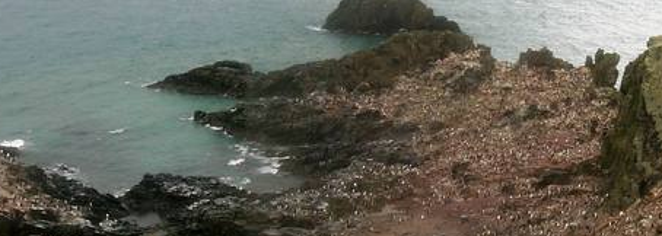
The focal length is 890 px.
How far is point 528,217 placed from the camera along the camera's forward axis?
4042 centimetres

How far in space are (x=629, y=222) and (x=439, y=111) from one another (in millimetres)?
25126

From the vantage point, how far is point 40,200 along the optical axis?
46.8 meters

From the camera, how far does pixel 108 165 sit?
5663 cm

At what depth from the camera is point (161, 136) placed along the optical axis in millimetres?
62908

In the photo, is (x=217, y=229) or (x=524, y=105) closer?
(x=217, y=229)

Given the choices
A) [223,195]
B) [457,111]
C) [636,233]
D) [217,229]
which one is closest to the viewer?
[636,233]

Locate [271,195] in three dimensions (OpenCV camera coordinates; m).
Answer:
(-3.38, 4.45, 50.44)

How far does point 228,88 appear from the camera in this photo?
7447cm

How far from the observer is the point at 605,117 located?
170ft

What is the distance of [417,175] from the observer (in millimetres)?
50322

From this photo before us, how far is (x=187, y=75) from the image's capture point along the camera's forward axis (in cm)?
7615

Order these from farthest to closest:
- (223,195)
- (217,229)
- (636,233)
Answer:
(223,195)
(217,229)
(636,233)

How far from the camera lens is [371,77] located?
67873 millimetres

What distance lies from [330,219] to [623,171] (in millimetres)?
14098

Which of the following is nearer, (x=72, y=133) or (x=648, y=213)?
(x=648, y=213)

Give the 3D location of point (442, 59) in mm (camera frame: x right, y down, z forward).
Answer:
(8655, -4595, 69769)

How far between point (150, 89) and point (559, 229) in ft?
145

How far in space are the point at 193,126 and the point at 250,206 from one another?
19063mm

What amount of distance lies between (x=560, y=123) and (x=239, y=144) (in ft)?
71.4

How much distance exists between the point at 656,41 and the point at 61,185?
106 feet

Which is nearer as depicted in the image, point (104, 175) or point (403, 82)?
point (104, 175)

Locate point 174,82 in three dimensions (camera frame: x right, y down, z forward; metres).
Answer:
(-13.43, -3.06, 75.40)
